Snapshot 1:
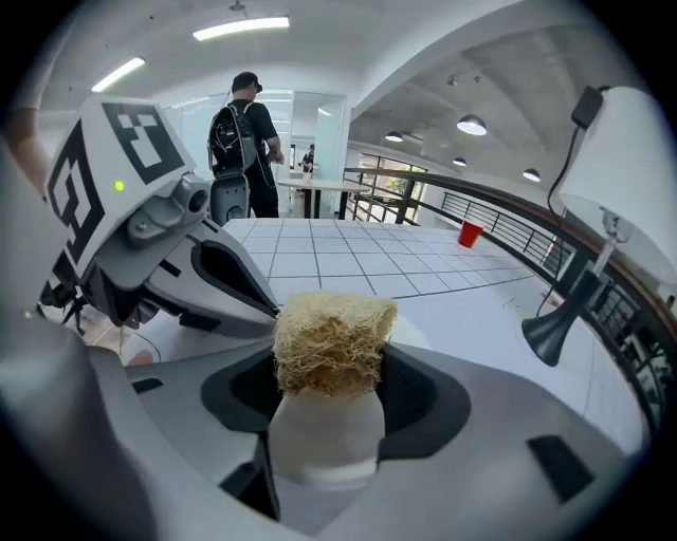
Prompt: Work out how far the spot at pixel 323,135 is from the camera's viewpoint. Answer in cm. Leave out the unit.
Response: 267.1

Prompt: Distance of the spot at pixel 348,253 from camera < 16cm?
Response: No.

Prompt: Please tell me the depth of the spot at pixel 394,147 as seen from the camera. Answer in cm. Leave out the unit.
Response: 469.5

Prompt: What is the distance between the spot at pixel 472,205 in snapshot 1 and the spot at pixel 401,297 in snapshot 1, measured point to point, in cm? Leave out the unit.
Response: 785.0

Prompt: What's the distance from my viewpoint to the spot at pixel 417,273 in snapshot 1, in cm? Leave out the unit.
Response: 26.4

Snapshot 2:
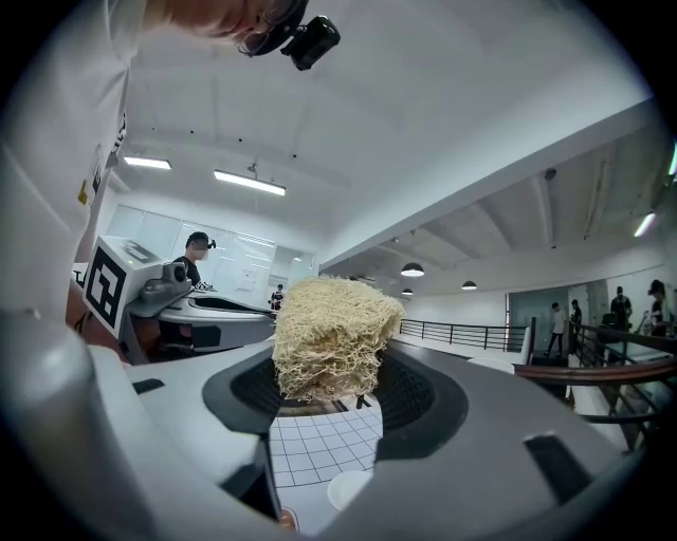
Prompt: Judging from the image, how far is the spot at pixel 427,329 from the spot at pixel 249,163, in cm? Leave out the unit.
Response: 855.4

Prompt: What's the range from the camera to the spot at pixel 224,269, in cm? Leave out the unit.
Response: 302.8

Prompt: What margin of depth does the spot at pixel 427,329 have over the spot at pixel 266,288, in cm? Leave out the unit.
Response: 311.2

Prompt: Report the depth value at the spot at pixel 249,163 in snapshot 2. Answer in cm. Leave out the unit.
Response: 265.6

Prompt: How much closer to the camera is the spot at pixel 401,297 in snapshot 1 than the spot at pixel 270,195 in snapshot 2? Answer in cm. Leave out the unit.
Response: 314.3

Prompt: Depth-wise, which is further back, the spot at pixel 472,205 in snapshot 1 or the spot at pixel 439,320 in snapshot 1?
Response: spot at pixel 472,205 in snapshot 1

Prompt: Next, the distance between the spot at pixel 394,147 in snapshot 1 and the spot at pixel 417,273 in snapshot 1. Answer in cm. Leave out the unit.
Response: 641.0

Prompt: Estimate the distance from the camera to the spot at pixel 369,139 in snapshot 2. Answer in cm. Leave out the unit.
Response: 214.8

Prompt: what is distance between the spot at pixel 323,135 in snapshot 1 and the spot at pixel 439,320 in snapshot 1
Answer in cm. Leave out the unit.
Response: 369.8

